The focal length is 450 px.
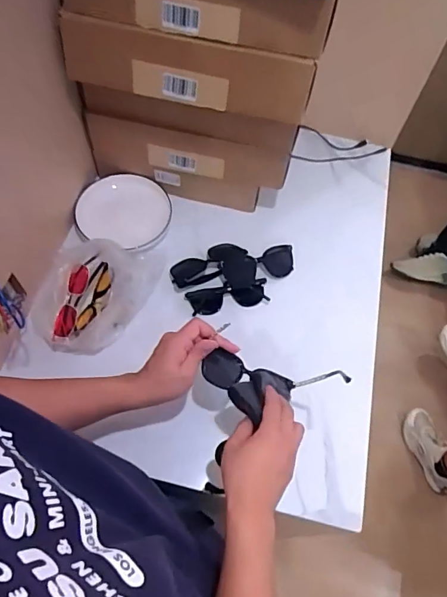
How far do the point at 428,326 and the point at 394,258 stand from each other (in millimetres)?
322

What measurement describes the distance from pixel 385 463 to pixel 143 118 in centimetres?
136.7

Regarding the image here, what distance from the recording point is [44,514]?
319 mm

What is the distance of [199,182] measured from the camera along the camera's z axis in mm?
848

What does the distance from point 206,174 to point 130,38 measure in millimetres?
263

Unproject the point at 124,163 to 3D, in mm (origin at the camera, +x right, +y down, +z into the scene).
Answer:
(-184, -251, 843)

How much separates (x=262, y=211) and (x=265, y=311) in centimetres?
21.8

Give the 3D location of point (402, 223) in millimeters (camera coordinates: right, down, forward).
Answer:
(781, -327, 1995)

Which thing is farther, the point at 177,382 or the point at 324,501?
the point at 324,501

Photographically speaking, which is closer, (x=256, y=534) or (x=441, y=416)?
(x=256, y=534)

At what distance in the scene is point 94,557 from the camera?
33.1cm

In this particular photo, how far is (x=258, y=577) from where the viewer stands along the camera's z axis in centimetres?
46.0

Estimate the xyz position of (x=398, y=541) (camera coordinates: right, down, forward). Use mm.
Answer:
(563, 781, 1458)

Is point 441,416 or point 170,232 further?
point 441,416

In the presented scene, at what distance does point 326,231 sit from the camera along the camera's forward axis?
85.7 centimetres

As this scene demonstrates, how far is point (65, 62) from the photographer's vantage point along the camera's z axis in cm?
66.7

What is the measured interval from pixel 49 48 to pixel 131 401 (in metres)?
0.529

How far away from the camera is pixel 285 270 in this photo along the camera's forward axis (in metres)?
0.821

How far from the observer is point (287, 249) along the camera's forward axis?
2.724 feet

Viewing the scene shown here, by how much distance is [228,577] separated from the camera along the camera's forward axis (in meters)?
0.449

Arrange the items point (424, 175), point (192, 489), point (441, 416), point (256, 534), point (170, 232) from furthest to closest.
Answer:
1. point (424, 175)
2. point (441, 416)
3. point (170, 232)
4. point (192, 489)
5. point (256, 534)

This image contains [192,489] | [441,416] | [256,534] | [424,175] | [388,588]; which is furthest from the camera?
[424,175]

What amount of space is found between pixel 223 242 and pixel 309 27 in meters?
0.378
